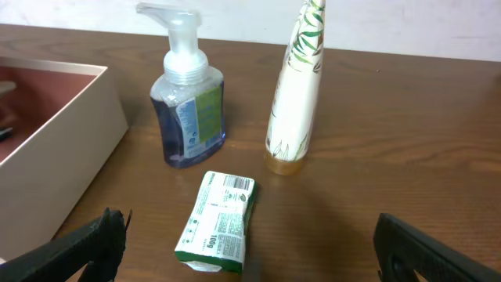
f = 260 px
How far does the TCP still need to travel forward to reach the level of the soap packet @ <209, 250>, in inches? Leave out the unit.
2.9

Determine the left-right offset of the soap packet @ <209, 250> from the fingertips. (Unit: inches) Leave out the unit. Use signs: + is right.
-1.2

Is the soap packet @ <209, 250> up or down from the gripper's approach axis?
down

